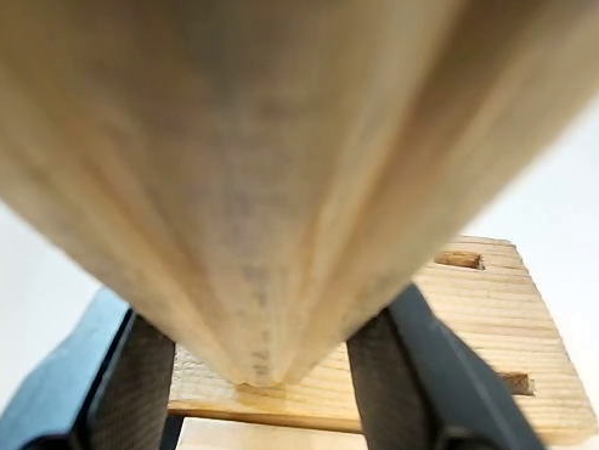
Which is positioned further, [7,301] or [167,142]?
[7,301]

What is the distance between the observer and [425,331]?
6.6cm

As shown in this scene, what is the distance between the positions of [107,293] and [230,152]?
0.146 ft

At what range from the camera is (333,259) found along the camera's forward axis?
0.058 meters

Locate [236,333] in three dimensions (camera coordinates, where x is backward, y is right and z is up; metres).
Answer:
(-0.070, -0.012, -0.021)

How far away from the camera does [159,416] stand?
74 mm

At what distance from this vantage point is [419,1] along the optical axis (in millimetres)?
36

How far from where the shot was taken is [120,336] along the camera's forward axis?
6.1 cm

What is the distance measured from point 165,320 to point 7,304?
0.211 m

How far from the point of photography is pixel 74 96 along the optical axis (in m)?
0.038

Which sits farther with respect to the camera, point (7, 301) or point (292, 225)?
point (7, 301)

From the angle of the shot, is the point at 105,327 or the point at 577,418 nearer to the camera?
the point at 105,327

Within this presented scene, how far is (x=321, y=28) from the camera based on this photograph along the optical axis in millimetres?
36

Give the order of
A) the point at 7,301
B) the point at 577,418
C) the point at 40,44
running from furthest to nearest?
the point at 7,301 > the point at 577,418 > the point at 40,44

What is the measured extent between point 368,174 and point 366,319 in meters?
0.036

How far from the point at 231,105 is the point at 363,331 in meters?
0.055

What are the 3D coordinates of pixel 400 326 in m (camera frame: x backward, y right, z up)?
(-0.066, 0.018, -0.018)

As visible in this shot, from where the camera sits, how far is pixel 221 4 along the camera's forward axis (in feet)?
0.111

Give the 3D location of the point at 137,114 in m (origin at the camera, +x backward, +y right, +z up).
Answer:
(-0.040, -0.018, 0.012)

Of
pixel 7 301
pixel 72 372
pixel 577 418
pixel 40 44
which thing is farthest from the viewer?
pixel 7 301

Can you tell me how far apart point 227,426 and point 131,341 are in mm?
69

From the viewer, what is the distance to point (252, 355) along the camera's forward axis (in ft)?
0.257

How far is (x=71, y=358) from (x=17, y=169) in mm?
33
